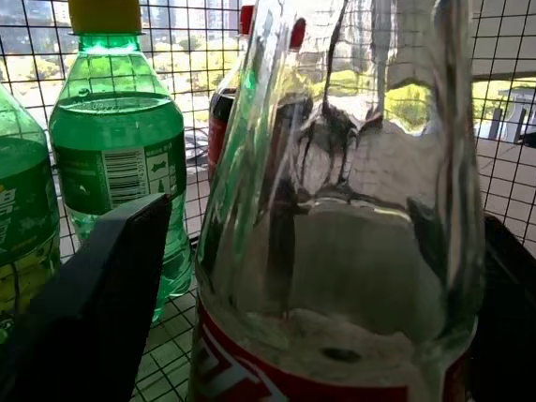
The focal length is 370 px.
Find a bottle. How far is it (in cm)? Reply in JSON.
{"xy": [116, 125], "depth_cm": 15.8}
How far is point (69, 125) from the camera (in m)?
0.156
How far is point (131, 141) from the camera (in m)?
0.160
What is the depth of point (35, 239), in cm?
14.8
